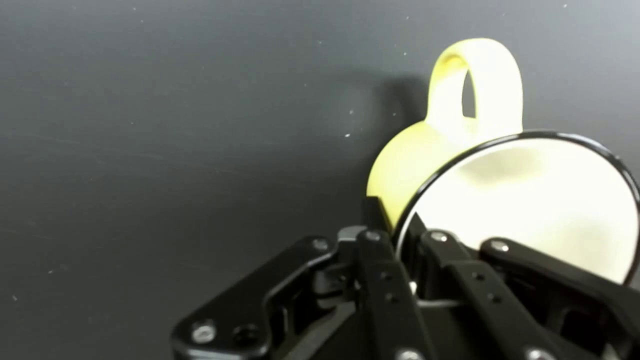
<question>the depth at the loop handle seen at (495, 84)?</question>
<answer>13.8 centimeters.</answer>
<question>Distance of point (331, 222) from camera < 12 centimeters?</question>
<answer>No.</answer>
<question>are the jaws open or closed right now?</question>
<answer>looks mostly closed, around the rim</answer>
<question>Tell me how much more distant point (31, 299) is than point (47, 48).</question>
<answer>4.2 centimeters.</answer>
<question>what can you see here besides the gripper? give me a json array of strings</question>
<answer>["yellow mug", "dark tabletop"]</answer>
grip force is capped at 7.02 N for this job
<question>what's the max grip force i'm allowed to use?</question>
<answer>7.02 N</answer>
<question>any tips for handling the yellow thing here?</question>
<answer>grip gently, don't knock or drop it</answer>
